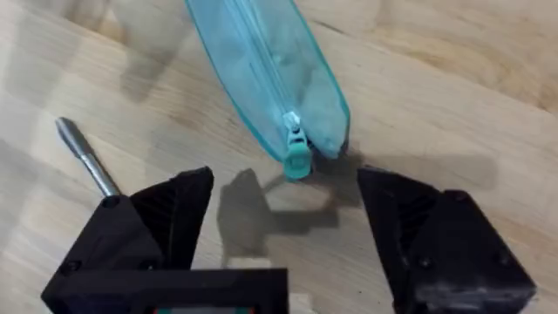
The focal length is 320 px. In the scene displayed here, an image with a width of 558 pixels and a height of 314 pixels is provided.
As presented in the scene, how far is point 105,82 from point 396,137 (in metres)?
0.276

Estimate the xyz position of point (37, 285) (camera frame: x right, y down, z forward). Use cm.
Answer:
(-23.5, 12.7, 30.4)

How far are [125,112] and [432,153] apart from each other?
0.917ft

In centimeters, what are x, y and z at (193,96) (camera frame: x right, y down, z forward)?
(-8.4, -5.2, 29.7)

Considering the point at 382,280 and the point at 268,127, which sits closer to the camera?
the point at 268,127

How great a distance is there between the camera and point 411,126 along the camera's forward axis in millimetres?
270

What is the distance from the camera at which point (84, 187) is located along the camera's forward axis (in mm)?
304

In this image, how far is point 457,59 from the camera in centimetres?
26.9

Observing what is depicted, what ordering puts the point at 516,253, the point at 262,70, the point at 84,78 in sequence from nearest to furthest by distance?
the point at 262,70
the point at 516,253
the point at 84,78

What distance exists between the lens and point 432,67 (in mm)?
271

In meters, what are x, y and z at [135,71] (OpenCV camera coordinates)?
(-0.141, -0.078, 0.306)

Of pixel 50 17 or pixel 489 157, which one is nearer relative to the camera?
pixel 489 157

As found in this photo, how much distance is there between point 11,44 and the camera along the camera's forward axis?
0.325m

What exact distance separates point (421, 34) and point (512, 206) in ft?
0.525

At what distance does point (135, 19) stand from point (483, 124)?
12.98 inches

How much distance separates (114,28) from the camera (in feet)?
1.022

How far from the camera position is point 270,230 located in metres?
0.280

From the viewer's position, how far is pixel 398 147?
270 millimetres

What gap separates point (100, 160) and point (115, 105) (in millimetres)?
54

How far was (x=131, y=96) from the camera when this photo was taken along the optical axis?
0.305 metres

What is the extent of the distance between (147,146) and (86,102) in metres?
0.078

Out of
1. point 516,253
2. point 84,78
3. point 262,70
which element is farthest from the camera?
point 84,78

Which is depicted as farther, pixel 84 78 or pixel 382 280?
pixel 84 78
